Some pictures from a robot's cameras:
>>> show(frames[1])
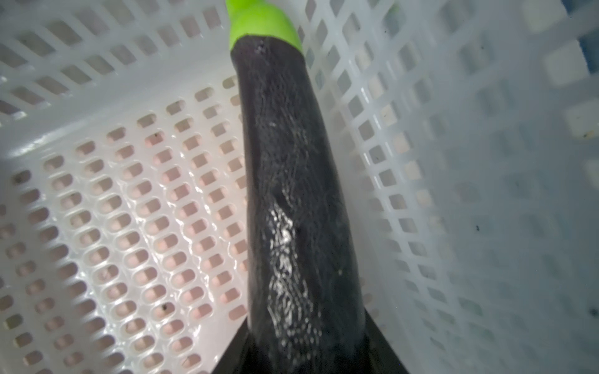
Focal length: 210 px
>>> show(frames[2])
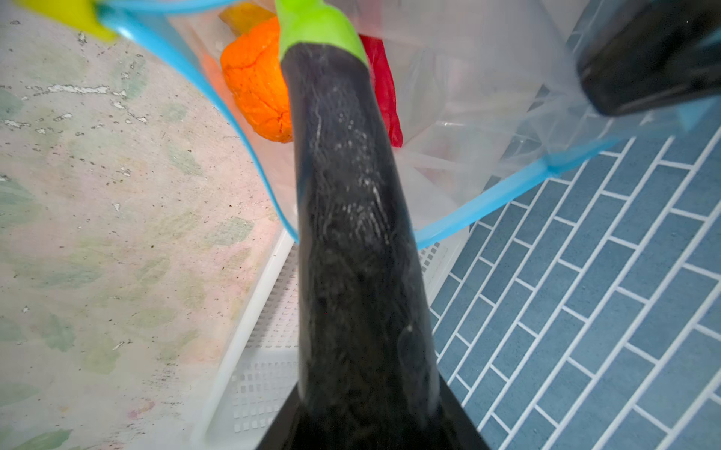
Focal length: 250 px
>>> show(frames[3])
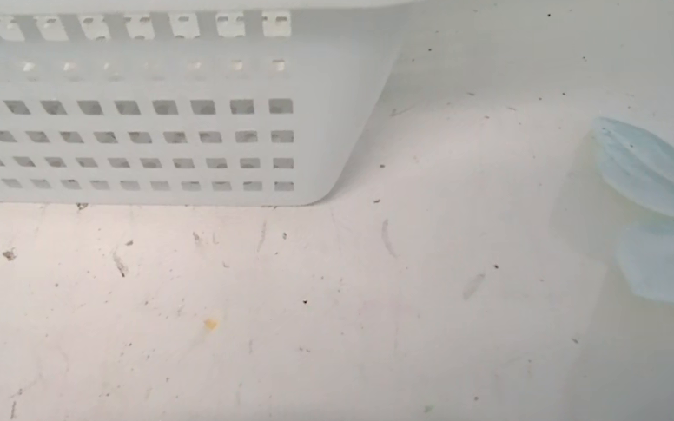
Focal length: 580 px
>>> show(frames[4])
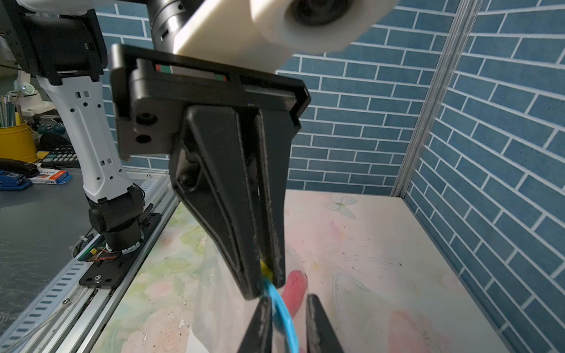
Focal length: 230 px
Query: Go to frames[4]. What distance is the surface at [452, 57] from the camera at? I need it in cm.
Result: Estimated at 60.7 cm.
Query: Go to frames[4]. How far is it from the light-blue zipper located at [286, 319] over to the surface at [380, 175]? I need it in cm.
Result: 79.5 cm
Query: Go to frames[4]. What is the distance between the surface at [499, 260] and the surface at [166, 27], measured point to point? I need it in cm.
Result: I'd say 65.7 cm.
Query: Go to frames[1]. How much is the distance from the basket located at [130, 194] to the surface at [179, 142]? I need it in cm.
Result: 3.7 cm
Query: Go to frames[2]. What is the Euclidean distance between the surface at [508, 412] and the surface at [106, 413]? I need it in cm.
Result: Roughly 58.6 cm.
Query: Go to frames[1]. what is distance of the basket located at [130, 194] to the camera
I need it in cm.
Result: Depth: 11.5 cm.
